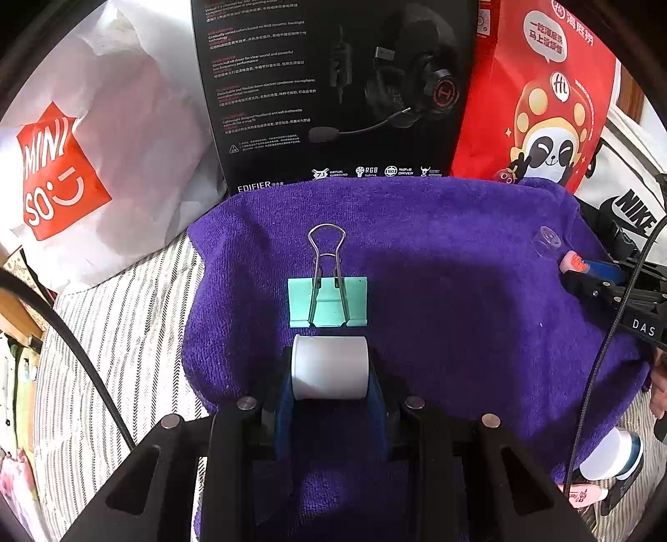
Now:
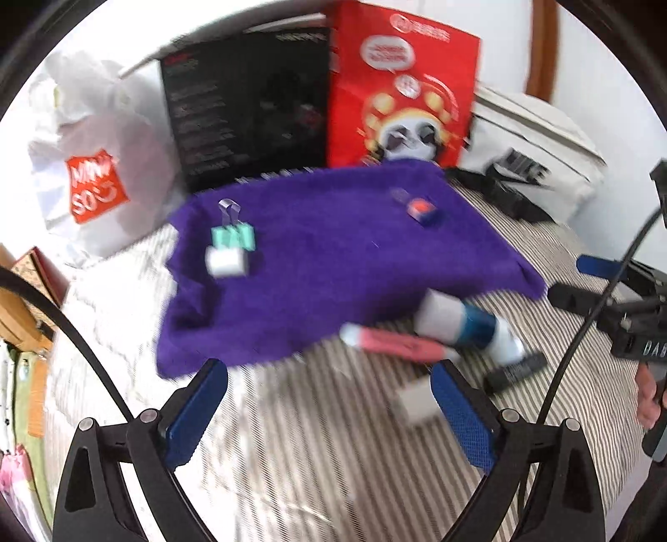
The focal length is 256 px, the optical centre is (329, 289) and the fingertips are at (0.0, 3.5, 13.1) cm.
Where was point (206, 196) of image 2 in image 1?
[259, 197]
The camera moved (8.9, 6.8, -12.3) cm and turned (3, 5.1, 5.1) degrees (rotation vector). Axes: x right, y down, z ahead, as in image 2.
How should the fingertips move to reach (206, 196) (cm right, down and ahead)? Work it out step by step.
Match in image 1: (259, 197)
Lens distortion: too large to triangulate
Depth by eye ≈ 27.7 cm
Right of the camera ≈ -15.3 cm
Down from the camera ≈ -11.5 cm
From the fingertips = (right, down, depth) − fingertips = (-15.3, -11.5, 27.7) − (0.0, 3.5, 13.1) = (-15.3, -15.0, 14.6) cm
Between the fingers? no
